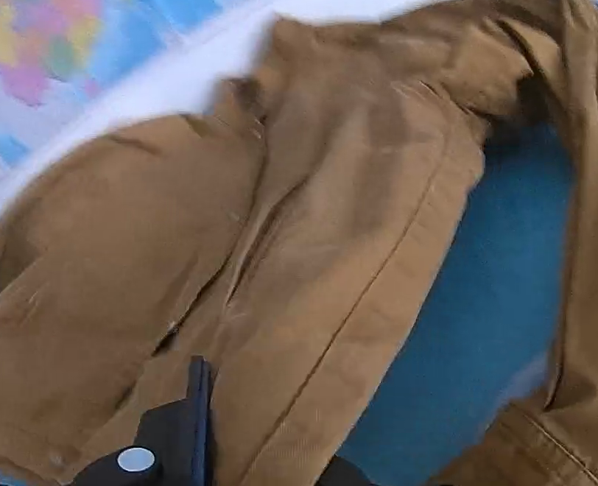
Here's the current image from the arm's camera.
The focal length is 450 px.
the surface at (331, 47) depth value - 0.466 m
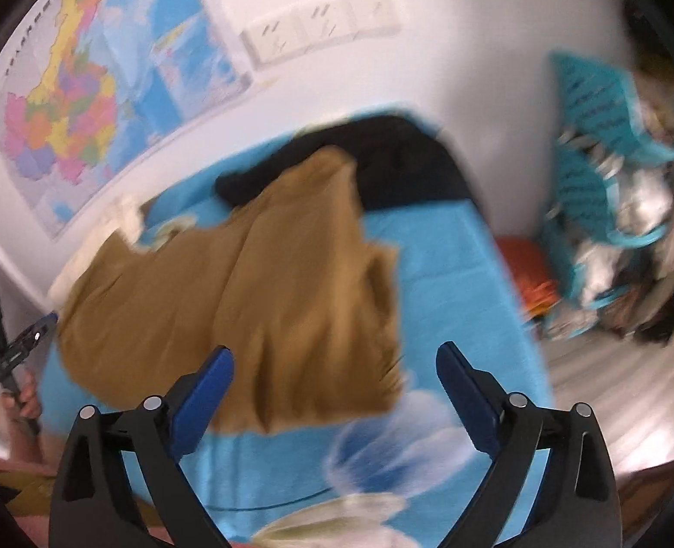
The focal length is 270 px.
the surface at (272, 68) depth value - 0.339 m
